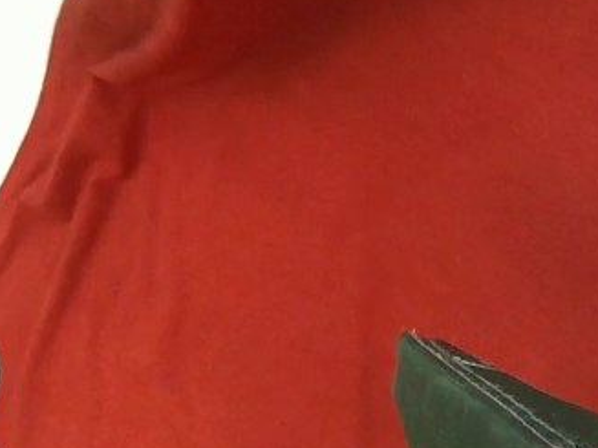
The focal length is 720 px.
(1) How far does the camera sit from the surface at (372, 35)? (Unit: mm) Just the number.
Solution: 298
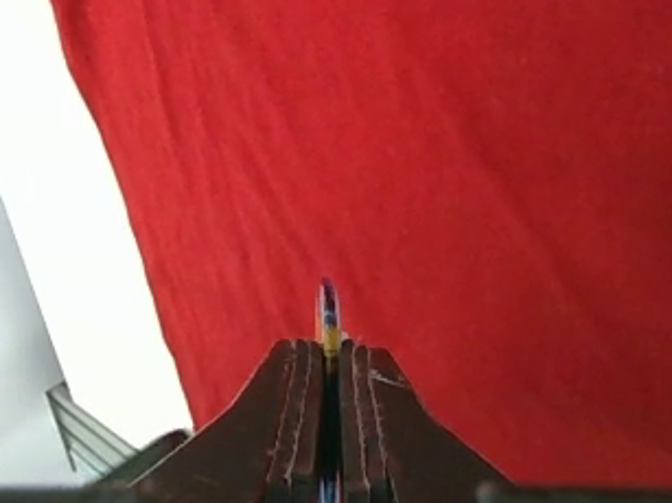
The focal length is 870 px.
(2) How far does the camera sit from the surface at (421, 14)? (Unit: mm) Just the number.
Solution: 262
